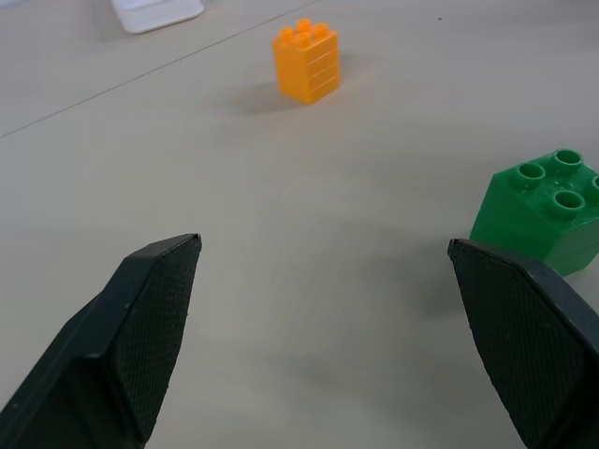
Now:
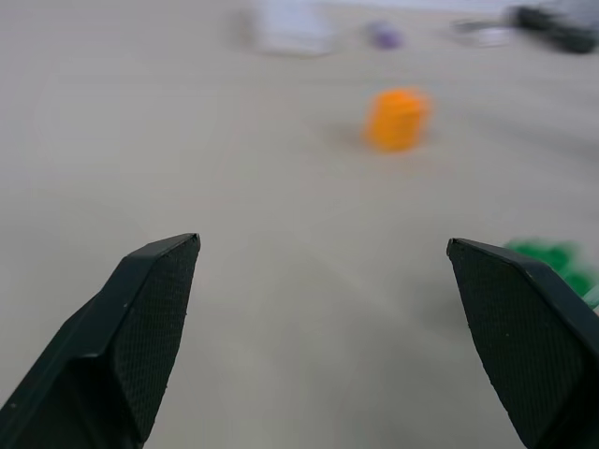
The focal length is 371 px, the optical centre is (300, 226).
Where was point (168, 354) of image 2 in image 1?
on the gripper
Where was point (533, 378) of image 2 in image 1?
on the gripper
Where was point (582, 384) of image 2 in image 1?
on the gripper
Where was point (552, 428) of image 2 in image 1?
on the gripper
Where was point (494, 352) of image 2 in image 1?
on the gripper
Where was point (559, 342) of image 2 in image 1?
on the gripper
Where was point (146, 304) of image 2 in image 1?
on the gripper
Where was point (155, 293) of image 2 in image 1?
on the gripper
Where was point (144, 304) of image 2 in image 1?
on the gripper
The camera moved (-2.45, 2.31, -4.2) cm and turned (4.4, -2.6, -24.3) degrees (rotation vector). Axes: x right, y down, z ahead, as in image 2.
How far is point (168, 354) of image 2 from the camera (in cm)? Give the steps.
Match in image 1: it moves with the camera, so can't triangulate
Estimated depth ≈ 7.9 cm
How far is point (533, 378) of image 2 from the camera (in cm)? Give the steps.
Match in image 1: it moves with the camera, so can't triangulate
Estimated depth ≈ 6.7 cm
